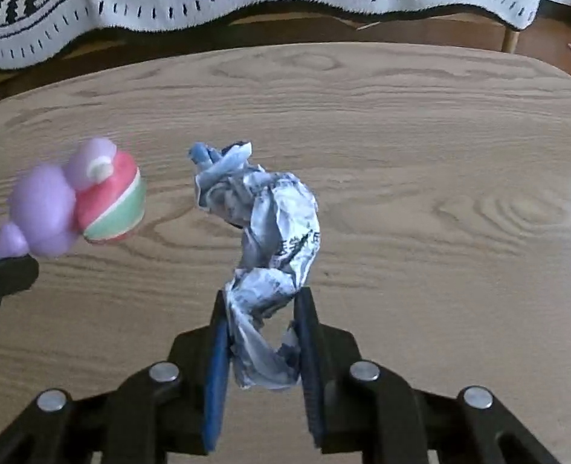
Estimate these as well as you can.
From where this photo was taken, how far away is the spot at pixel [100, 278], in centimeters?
~20.9 cm.
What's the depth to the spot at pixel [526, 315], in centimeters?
~17.8 cm.
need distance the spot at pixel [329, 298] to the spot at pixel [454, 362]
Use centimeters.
~7.7 cm.
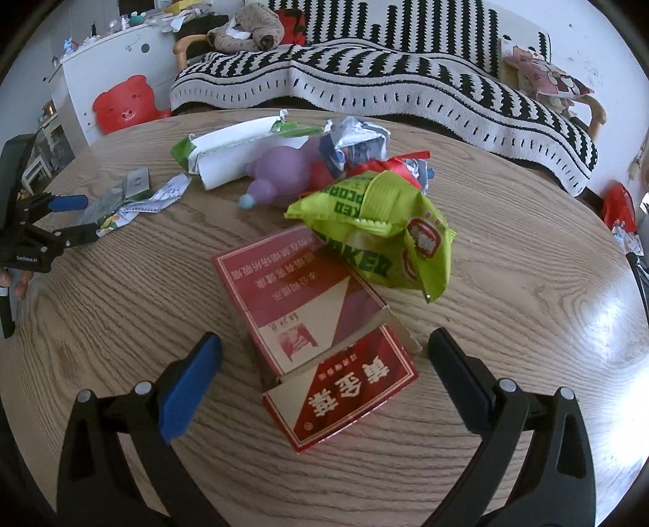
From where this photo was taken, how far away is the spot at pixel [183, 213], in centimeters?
~17.4 cm.
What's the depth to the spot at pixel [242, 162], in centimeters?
~17.4 cm.
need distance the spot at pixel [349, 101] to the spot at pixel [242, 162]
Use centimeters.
~61.0 cm.
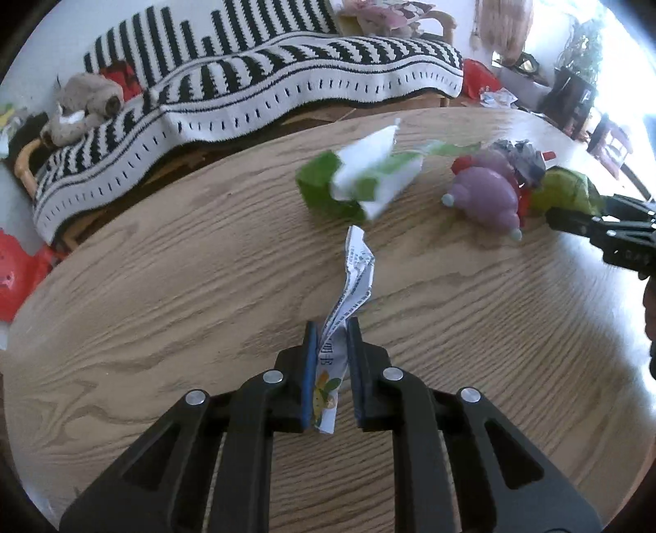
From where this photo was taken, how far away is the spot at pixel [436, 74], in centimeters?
~64.6 cm.
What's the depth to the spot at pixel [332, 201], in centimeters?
~15.0 cm.
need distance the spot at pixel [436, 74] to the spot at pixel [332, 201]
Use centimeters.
~89.8 cm.
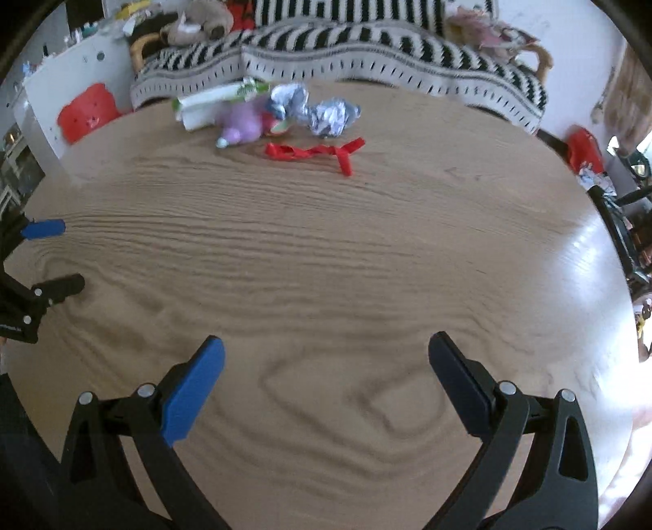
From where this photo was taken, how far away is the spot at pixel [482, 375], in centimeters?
~7.1 cm.
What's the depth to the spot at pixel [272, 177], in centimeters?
~19.8 cm.
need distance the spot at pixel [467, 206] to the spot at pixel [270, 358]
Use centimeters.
~18.9 cm.
